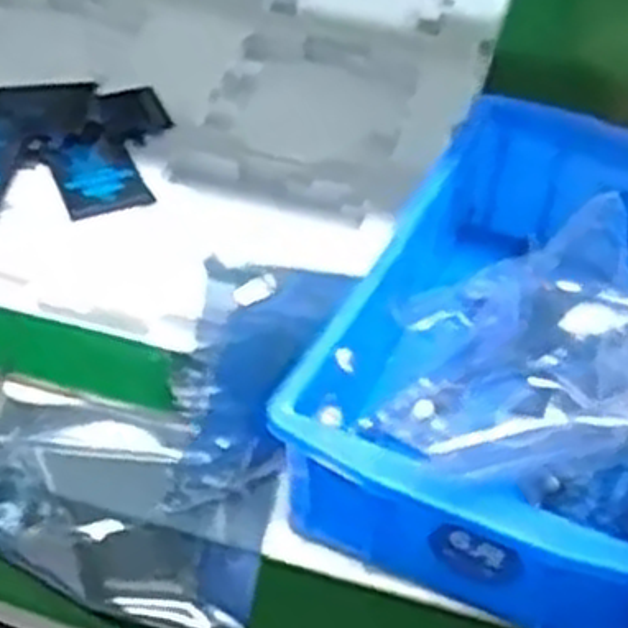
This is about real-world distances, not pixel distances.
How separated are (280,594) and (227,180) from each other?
212 millimetres

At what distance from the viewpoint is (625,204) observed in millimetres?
470

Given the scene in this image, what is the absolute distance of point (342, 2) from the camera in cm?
63.7

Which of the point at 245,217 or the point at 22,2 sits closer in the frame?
the point at 245,217

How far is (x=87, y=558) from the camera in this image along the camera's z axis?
1.274 ft

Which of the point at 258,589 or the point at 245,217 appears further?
the point at 245,217

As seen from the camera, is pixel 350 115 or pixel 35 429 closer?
pixel 35 429

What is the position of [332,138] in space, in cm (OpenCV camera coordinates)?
(0.9, -8.0, 54.7)

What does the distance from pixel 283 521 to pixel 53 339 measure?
138 mm

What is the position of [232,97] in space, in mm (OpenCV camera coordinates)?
(-39, -103, 569)

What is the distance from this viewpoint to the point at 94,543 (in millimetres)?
391

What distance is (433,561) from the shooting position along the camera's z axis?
1.222ft

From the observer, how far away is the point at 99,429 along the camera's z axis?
0.427 m

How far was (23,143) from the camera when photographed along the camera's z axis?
1.694 feet

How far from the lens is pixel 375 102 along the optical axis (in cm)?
56.6

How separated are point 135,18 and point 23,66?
0.063 meters

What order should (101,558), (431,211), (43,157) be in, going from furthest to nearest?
(43,157), (431,211), (101,558)

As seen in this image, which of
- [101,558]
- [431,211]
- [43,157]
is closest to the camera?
[101,558]

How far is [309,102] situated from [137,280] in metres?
0.124

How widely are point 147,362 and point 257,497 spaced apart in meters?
0.098

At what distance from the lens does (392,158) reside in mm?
527

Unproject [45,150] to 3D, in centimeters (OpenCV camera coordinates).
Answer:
(-11.6, -7.1, 51.4)

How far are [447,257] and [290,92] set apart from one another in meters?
0.147
